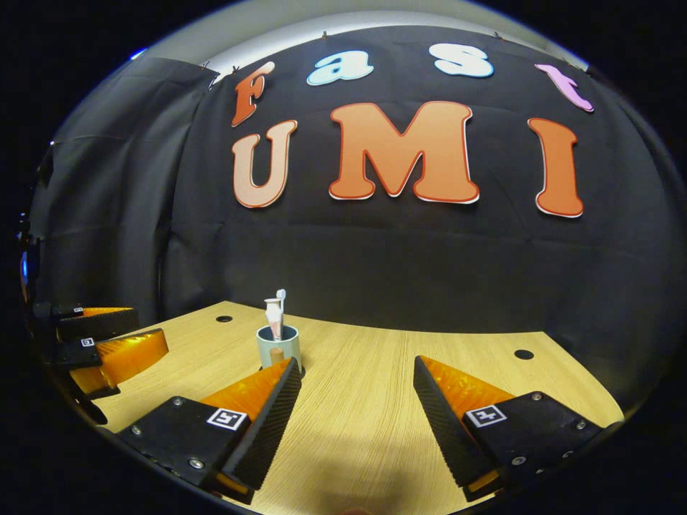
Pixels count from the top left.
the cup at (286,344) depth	13.9 in
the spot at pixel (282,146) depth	22.4 in
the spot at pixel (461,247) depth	18.6 in
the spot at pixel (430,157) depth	17.8 in
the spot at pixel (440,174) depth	17.8 in
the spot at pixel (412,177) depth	18.8 in
